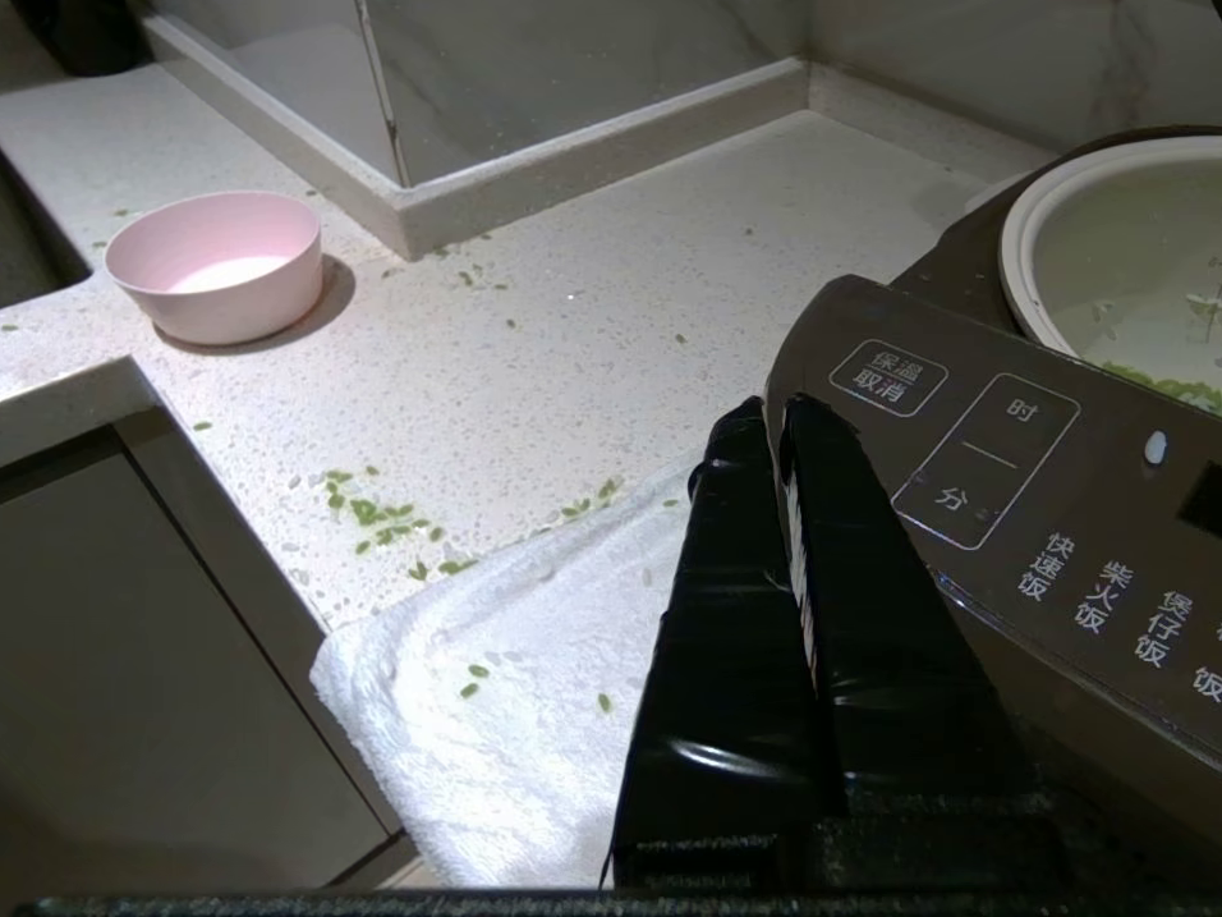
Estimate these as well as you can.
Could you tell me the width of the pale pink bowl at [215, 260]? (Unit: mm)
119 mm
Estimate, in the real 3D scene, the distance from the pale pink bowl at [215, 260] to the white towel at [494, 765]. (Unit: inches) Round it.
16 in
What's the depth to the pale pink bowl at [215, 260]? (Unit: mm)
533 mm
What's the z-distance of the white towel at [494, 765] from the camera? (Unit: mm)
306 mm
